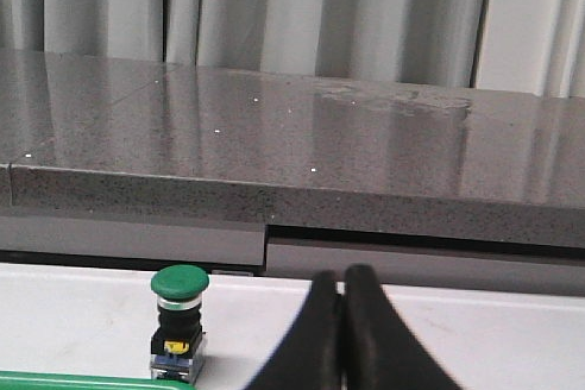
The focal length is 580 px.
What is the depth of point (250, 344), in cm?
46.5
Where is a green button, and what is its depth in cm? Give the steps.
Location: (178, 282)
Edges: (151, 282), (208, 282)
Size in the image = 208 - 151 = 57 px
Physical size ≈ 3.7 cm
Depth = focal length · physical size / size in the image = 580 · 3.7 / 57 = 37.6 cm
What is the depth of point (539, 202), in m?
0.55
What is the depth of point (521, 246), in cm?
57.4
